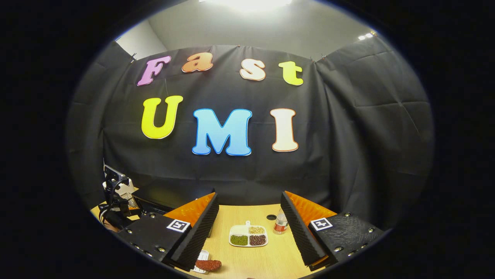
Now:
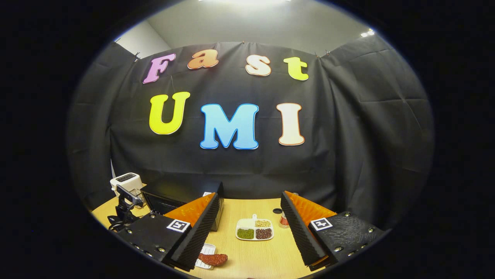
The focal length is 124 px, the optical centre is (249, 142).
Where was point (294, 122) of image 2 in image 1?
[288, 128]
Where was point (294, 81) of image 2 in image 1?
[288, 86]
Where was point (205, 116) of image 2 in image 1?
[197, 121]
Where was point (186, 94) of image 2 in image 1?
[179, 98]
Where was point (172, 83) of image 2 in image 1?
[166, 86]
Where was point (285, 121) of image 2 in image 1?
[278, 126]
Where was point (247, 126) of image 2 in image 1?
[240, 132]
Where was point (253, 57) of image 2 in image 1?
[248, 62]
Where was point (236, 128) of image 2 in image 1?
[229, 134]
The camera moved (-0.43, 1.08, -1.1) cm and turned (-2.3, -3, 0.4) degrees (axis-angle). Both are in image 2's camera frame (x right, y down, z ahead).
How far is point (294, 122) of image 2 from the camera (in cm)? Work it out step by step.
Match in image 1: (288, 128)
Lens distortion: small
Without the rotation = (288, 128) rotated by (2.3, 3, -0.4) degrees = (295, 122)
Shift in x = 295 - 294 = 1 px, too small to triangulate
Depth ≈ 72.7 cm
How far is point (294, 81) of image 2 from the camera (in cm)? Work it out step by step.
Match in image 1: (288, 86)
Lens distortion: too large to triangulate
Depth ≈ 75.8 cm
